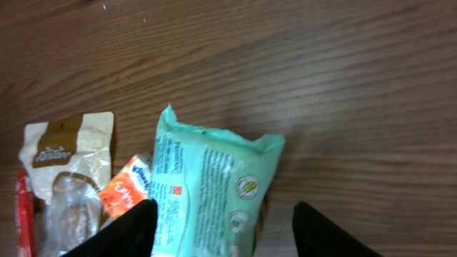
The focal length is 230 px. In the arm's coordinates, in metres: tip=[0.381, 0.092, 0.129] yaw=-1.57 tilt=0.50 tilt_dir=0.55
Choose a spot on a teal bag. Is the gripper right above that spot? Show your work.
Teal bag: pixel (215, 167)
Spot straight below the gripper: (239, 195)
Error right in the image: about -0.013 m
Error up in the image: about 0.013 m
Image right, in the arm's axes = (cos(yaw), sin(yaw)) = (cos(-1.57), sin(-1.57)) = (0.001, -1.000)
Image up, in the arm's axes = (-sin(yaw), cos(yaw)) = (1.000, 0.001)
Move = error right * image right + error up * image up = -0.013 * (0.001, -1.000) + 0.013 * (1.000, 0.001) = (0.013, 0.013) m
Goal = tip + move = (0.381, 0.092) + (0.013, 0.013) = (0.394, 0.105) m
Distance to move = sqrt(0.013^2 + 0.013^2) = 0.018 m
Lined up (within 0.02 m)? 0.018 < 0.02, so yes
